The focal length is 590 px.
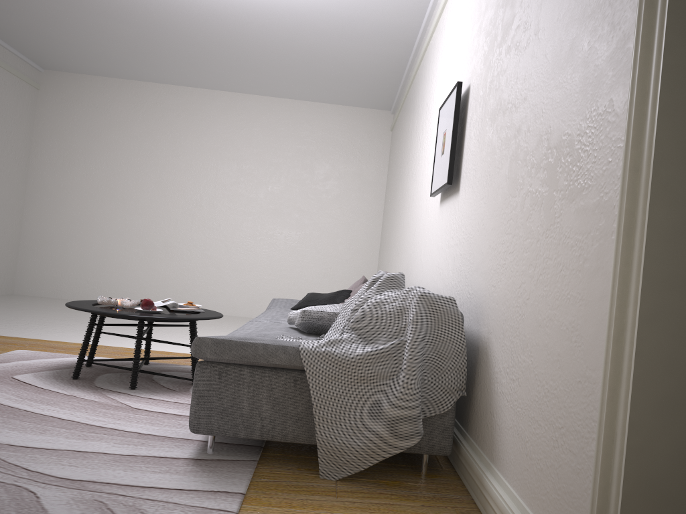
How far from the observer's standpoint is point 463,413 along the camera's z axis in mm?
2627

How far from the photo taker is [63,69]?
8.35m

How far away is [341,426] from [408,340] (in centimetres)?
42

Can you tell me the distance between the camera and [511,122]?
7.72 feet

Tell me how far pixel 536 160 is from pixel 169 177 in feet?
24.3

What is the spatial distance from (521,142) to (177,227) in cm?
712

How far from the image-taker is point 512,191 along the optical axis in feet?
7.35

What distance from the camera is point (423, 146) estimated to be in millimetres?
4985

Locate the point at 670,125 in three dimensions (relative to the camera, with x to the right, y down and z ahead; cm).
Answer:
(63, -28, 124)

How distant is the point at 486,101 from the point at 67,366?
3.05m

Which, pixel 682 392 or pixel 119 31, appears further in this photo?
pixel 119 31

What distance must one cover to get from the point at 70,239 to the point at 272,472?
729 centimetres

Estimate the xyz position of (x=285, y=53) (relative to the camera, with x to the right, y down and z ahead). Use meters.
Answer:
(-0.93, -2.33, 6.78)

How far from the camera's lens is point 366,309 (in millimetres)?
2506

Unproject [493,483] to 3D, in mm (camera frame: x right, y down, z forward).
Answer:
(428, 763, 2001)

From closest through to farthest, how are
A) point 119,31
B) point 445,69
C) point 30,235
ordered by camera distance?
point 445,69, point 119,31, point 30,235

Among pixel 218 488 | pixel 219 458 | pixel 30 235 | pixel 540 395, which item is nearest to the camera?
pixel 540 395

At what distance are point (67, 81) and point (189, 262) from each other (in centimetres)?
310

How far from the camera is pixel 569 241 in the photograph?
1636 mm

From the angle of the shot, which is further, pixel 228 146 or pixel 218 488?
pixel 228 146

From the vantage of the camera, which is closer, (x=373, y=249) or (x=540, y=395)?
(x=540, y=395)

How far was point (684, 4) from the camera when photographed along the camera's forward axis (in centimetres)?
124

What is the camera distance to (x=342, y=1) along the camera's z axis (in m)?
5.31
